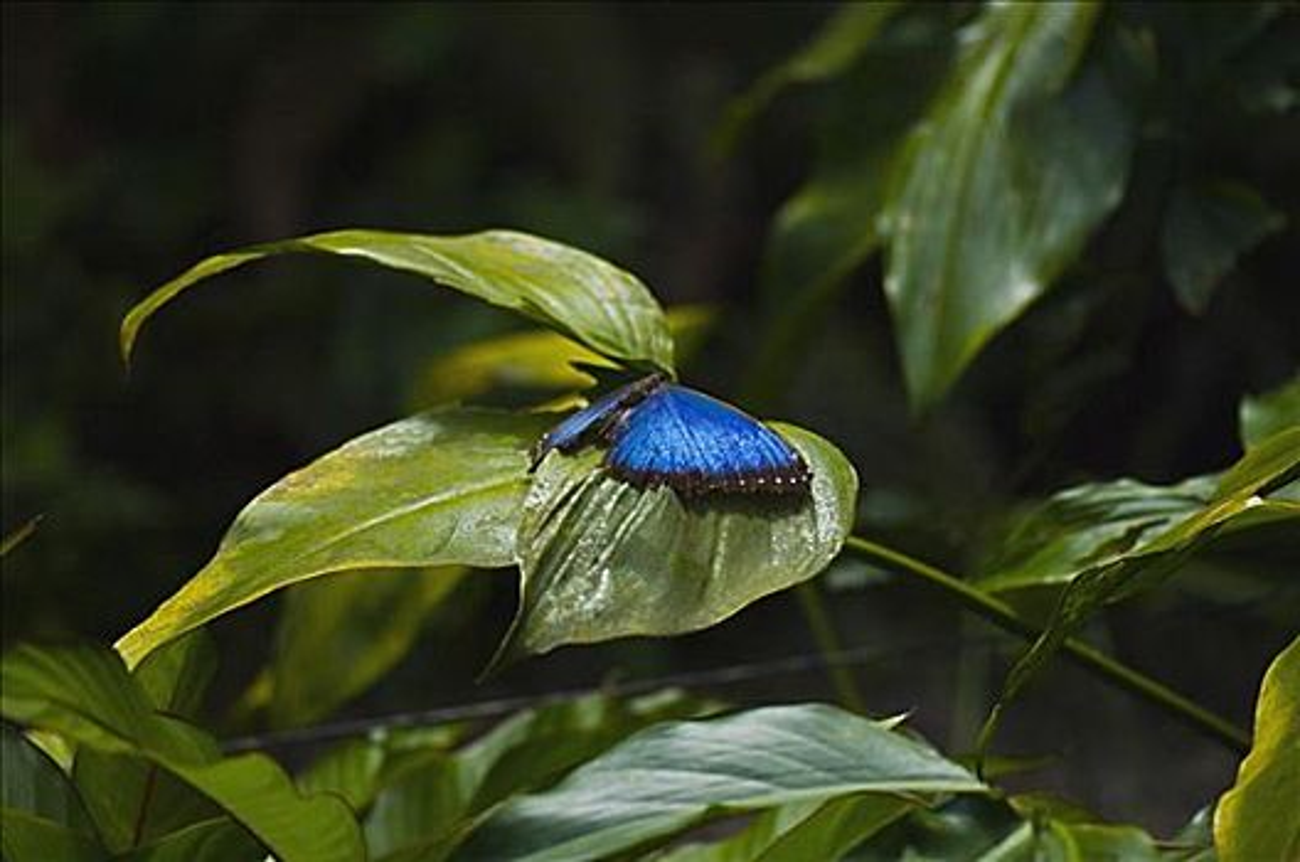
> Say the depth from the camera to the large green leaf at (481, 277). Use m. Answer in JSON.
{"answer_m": 1.41}
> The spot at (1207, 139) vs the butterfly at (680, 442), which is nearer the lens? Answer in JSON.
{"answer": "butterfly at (680, 442)"}
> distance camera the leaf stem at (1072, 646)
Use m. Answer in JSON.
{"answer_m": 1.41}
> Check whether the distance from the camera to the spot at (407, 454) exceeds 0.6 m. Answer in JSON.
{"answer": true}
